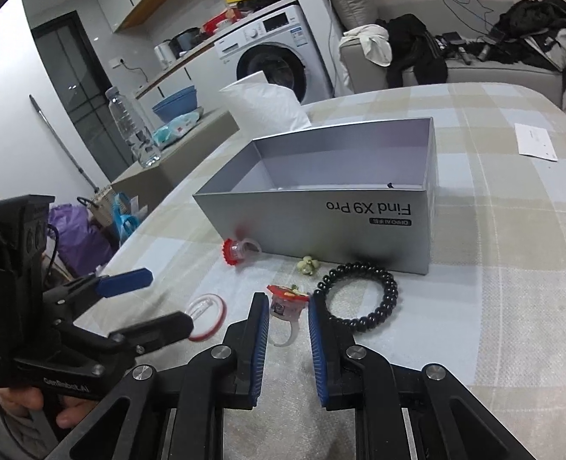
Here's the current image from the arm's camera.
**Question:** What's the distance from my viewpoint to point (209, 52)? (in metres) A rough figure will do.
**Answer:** 1.42 m

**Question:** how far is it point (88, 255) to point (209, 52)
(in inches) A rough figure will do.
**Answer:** 57 in

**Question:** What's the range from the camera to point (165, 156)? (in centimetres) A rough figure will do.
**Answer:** 52 cm

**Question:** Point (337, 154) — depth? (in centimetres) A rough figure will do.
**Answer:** 23 cm

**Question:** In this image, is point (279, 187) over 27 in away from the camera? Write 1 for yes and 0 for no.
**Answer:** 0

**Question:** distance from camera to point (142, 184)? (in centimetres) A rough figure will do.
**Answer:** 57 cm

